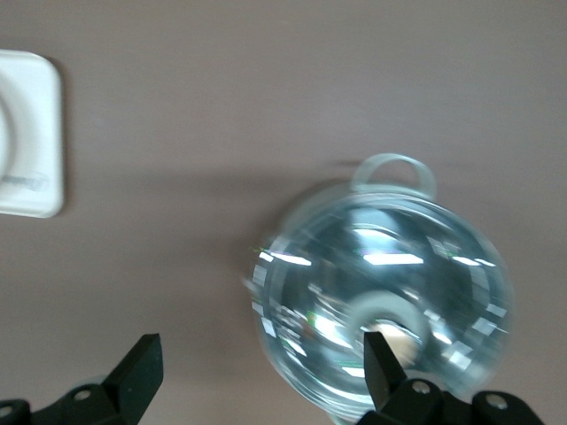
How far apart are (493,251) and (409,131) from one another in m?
0.19

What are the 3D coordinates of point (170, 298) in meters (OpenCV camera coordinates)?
(-0.170, 0.125, 0.504)

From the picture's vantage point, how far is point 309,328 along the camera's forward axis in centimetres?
39.2

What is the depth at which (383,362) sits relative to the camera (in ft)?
0.40

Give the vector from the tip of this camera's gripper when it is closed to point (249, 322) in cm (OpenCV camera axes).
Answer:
(-4.2, 9.9, 33.6)

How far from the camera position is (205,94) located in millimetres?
443

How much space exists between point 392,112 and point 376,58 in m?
0.07

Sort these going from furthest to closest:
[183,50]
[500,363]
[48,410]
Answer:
[500,363] > [183,50] > [48,410]

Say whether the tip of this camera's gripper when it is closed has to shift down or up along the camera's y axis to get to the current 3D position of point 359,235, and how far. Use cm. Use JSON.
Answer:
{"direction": "up", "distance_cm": 3.3}

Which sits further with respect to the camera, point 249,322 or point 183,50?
point 249,322

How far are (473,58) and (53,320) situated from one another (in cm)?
69.6

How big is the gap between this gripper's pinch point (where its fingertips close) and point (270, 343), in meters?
0.21

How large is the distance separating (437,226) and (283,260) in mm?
163

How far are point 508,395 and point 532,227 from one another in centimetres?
42.6

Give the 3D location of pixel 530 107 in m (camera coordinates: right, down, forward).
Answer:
(0.296, -0.129, 0.410)

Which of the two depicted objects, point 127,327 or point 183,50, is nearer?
point 183,50

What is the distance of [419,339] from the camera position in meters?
0.29

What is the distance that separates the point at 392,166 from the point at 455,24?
18.0 centimetres

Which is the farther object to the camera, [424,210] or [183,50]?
[183,50]

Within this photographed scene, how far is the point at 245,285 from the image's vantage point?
0.49 metres

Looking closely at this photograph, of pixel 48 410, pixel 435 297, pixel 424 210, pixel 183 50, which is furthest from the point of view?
pixel 183 50

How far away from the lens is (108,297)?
514mm

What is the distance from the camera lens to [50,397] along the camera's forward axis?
0.56m

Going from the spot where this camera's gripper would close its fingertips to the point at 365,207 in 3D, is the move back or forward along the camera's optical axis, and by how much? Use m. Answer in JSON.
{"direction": "forward", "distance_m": 0.182}

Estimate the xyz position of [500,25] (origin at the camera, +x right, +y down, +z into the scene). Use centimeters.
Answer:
(25.1, -22.1, 39.7)

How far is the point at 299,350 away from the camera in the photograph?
1.239 ft

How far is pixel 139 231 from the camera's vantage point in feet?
1.60
